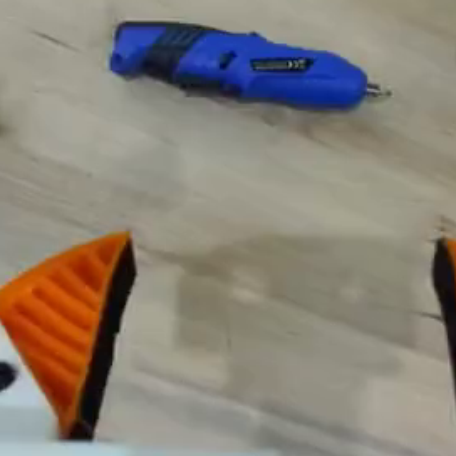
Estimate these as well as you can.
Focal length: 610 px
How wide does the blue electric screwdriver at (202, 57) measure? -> 5.4 centimeters
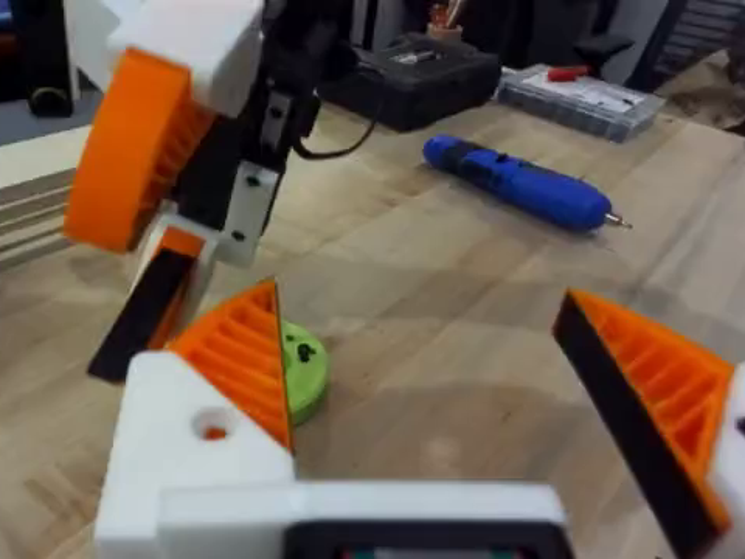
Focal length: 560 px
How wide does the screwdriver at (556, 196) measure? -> 4.4 centimeters
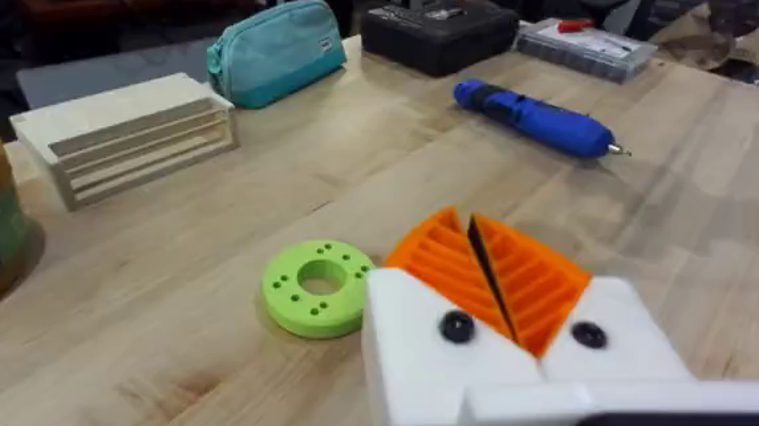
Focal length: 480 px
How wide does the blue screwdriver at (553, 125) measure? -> 4.3 centimeters
